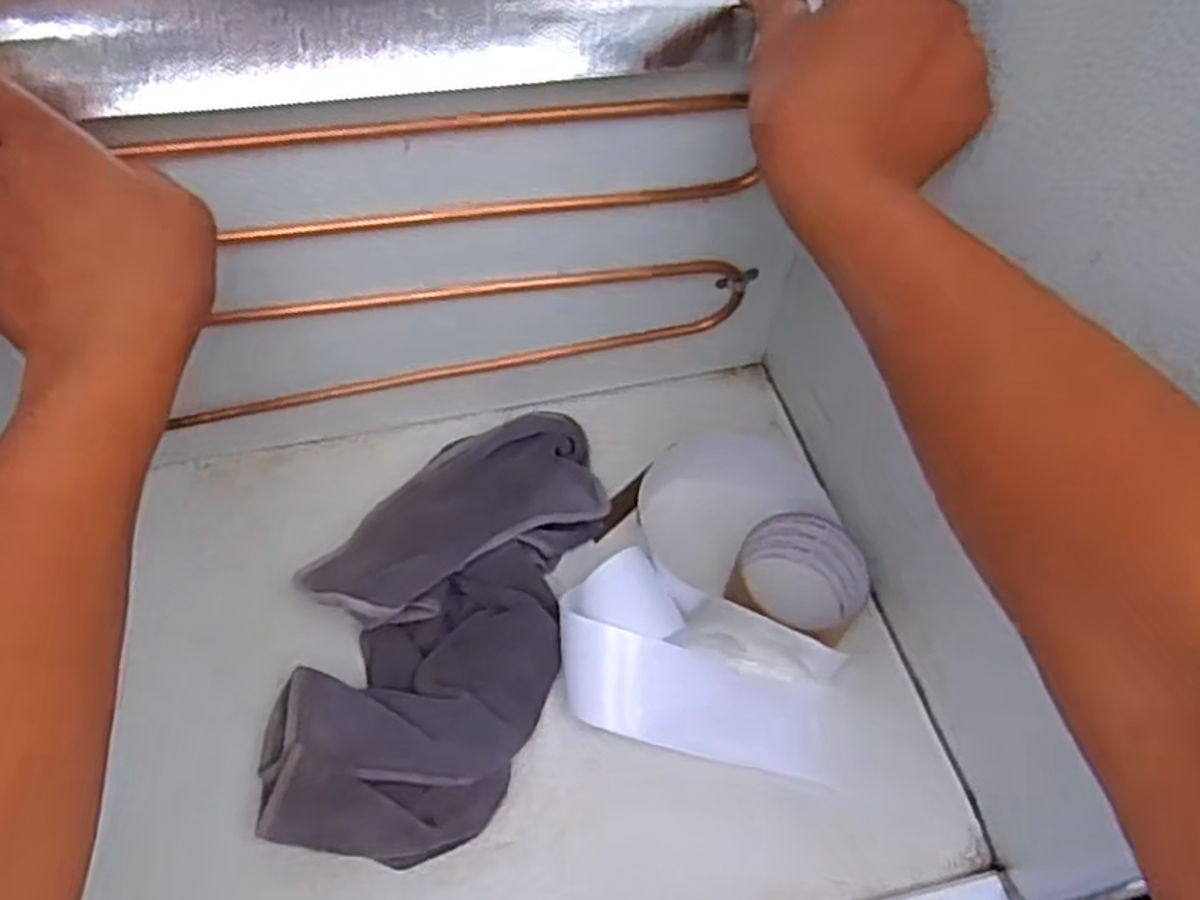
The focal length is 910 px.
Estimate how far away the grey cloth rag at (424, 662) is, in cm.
56.5
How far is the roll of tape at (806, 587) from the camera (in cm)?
58.9
